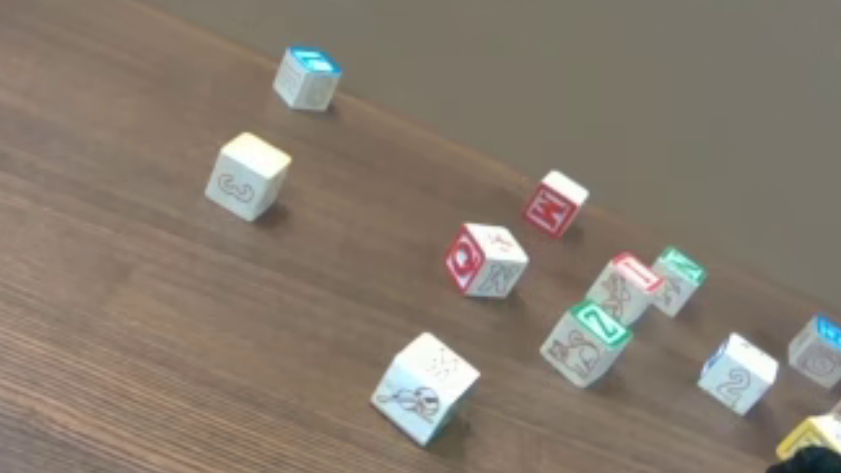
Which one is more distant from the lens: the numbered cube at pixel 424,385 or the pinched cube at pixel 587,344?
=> The pinched cube, by depth.
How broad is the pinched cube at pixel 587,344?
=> About 3.9 cm, judging by the image.
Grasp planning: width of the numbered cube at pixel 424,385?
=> Around 3.2 cm across.
